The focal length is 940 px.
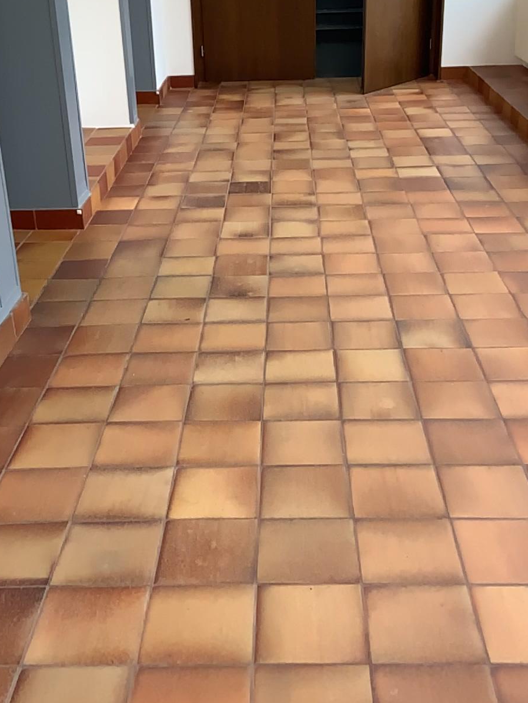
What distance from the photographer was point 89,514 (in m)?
2.54

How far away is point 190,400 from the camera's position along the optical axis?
3095 millimetres

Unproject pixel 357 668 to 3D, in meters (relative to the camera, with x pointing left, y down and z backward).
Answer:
(-0.20, 0.66, -2.01)

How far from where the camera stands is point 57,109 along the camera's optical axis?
4.54m

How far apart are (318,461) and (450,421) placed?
469 mm

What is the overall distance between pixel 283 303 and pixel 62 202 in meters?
1.53

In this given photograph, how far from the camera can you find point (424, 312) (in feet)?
12.1

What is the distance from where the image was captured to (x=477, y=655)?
6.69 feet

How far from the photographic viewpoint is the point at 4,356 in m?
3.41

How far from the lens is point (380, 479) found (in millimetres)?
2653

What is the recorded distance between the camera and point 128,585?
7.47 ft

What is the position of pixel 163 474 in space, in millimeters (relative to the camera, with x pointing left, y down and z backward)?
(286, 352, -2702)

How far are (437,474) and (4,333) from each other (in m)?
1.74

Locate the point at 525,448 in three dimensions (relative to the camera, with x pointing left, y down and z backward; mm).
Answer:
(-766, 283, -2774)

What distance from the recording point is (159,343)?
349 cm
